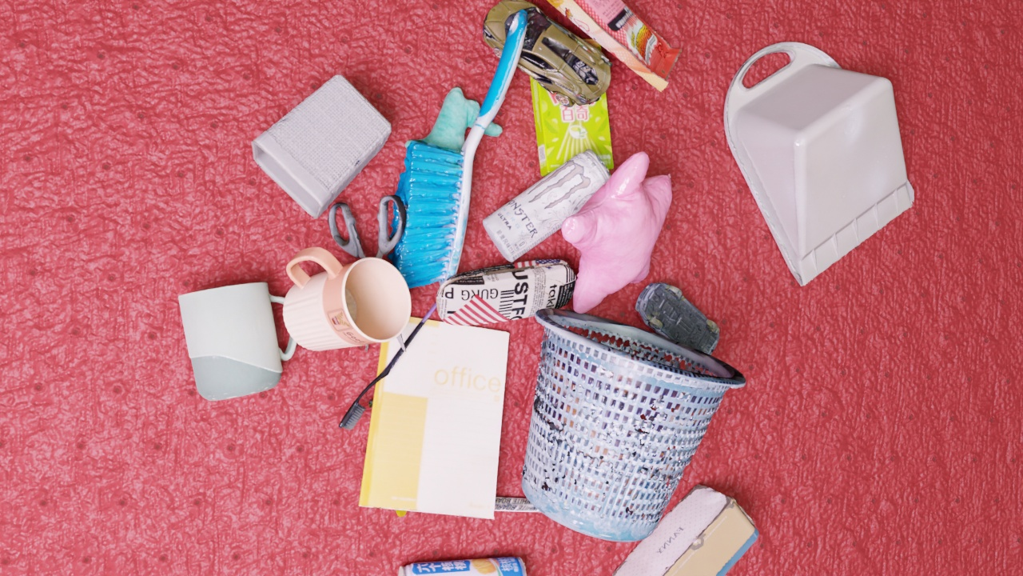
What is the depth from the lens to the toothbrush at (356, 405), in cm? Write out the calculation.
Edges: (433, 303), (346, 429)
True size across the view: about 16.4 cm
Size in the image = sqrt((433 - 346)^2 + (429 - 303)^2) = 153 px
Focal length: about 730 px
Depth = focal length * true size / size in the image = 730 * 16.4 / 153 = 78.2 cm
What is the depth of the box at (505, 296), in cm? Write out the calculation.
Edges: (436, 305), (576, 280)
True size across the view: about 15.8 cm
Size in the image = sqrt((576 - 436)^2 + (305 - 280)^2) = 142 px
Depth = focal length * true size / size in the image = 730 * 15.8 / 142 = 81.2 cm
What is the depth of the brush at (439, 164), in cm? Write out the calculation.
Edges: (514, 15), (435, 282)
True size across the view: about 29.8 cm
Size in the image = sqrt((514 - 435)^2 + (282 - 15)^2) = 278 px
Depth = focal length * true size / size in the image = 730 * 29.8 / 278 = 78.3 cm
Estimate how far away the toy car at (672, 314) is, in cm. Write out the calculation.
Edges: (644, 288), (712, 352)
True size across the view: about 11.3 cm
Size in the image = sqrt((712 - 644)^2 + (352 - 288)^2) = 93 px
Depth = focal length * true size / size in the image = 730 * 11.3 / 93 = 88.7 cm
